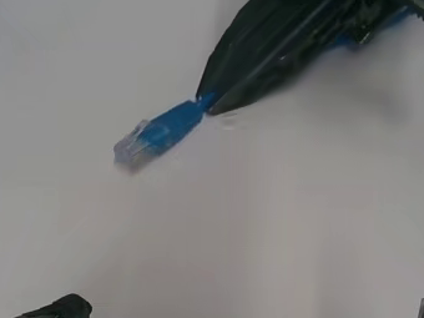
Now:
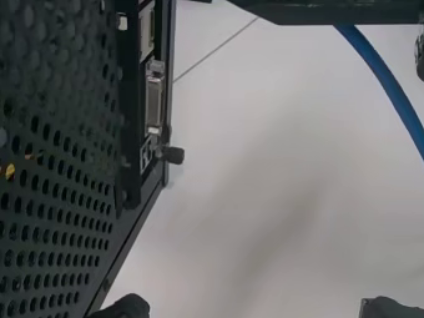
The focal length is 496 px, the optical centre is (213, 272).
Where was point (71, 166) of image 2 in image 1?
out of view
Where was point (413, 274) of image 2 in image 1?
[232, 0]
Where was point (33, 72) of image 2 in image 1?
out of view
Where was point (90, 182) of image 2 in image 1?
out of view
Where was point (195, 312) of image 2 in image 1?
[13, 81]
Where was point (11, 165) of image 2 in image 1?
out of view
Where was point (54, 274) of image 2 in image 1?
out of view
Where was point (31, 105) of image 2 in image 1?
out of view
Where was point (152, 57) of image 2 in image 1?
out of view
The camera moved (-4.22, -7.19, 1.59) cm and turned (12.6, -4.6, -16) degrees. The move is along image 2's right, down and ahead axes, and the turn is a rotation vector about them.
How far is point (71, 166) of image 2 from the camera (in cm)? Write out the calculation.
Match in image 1: out of view, so can't triangulate
Estimated depth ~ 15.0 cm
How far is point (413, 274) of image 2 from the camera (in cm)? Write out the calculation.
Match in image 1: (232, 0)
Lens distortion: too large to triangulate
Estimated depth ~ 25.0 cm
